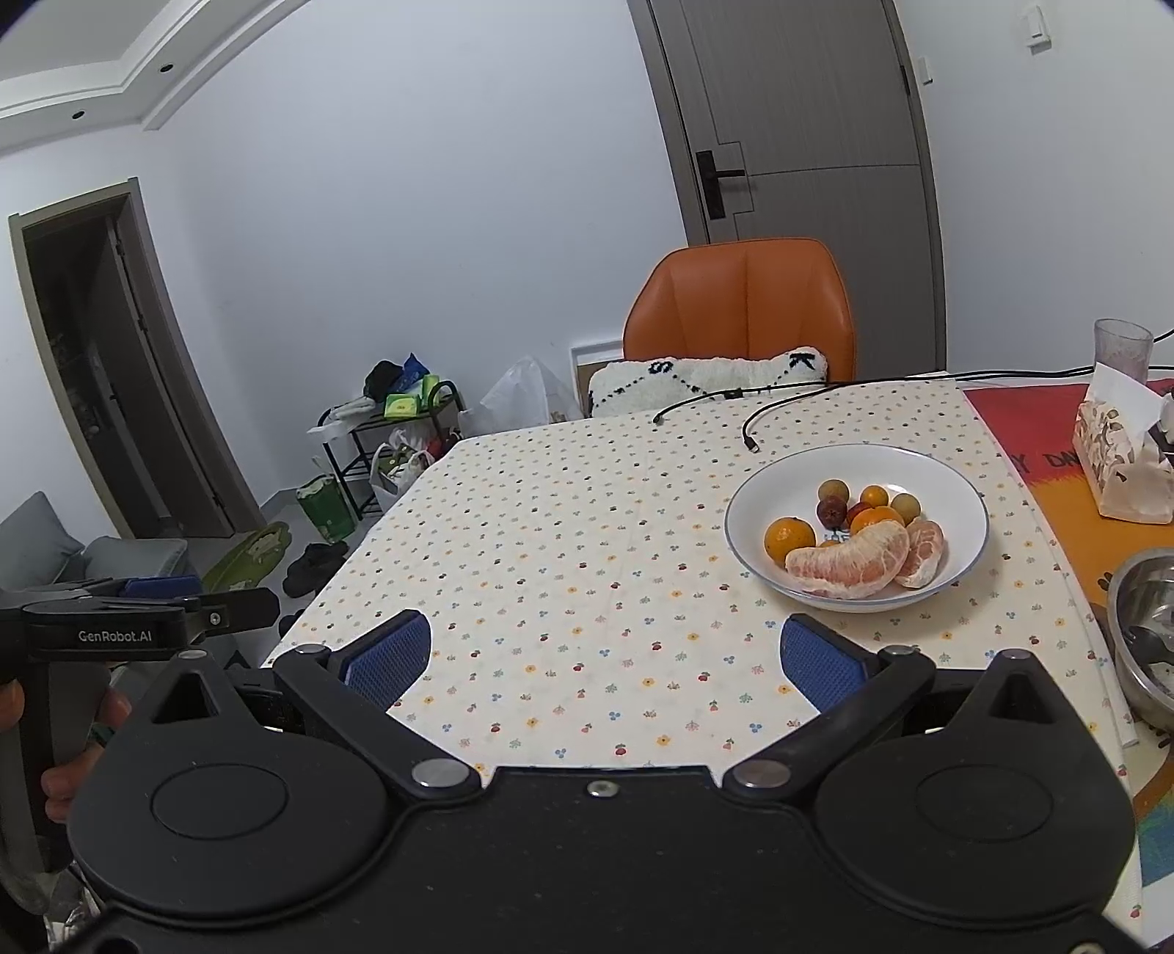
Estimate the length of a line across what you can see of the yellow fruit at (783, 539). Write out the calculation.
Actual size ~ 3.7 cm
Edges: (766, 551), (808, 524)
Size in the image = sqrt((808 - 766)**2 + (551 - 524)**2) = 50 px
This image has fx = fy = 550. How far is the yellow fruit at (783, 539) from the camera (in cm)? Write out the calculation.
Depth = focal length * actual size / size in the image = 550 * 3.7 / 50 = 40.7 cm
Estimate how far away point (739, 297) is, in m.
1.011
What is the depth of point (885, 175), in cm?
140.8
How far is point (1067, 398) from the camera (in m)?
0.495
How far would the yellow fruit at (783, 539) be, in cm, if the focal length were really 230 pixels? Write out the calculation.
Depth = focal length * actual size / size in the image = 230 * 3.7 / 50 = 17.0 cm
